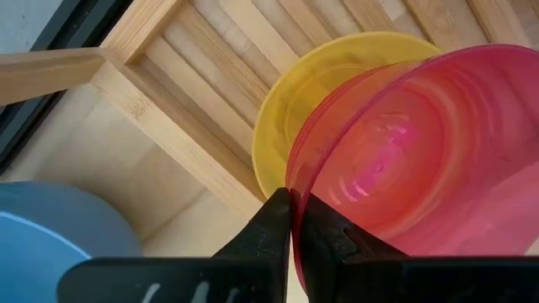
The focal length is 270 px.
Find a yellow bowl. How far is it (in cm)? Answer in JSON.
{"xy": [286, 109], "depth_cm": 16.5}
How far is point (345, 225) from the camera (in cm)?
7.2
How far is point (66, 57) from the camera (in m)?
0.123
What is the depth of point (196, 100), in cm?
17.7
